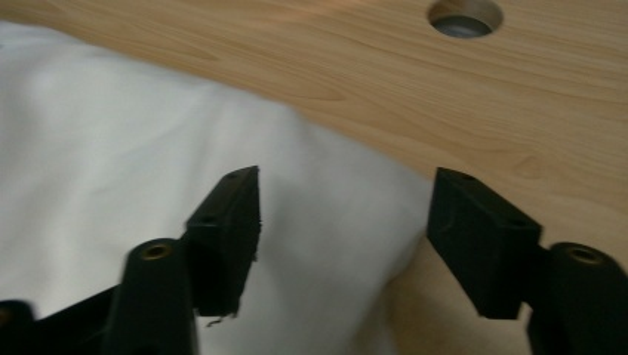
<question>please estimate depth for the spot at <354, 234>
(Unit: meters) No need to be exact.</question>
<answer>0.15 meters</answer>
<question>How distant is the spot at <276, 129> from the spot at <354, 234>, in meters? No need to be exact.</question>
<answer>0.07 meters</answer>
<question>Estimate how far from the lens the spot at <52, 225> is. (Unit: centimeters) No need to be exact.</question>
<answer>17 centimeters</answer>
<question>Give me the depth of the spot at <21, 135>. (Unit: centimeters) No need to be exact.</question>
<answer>20 centimeters</answer>
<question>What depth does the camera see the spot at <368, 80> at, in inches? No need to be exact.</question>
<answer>8 inches</answer>
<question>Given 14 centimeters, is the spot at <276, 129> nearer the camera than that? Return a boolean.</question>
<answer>false</answer>
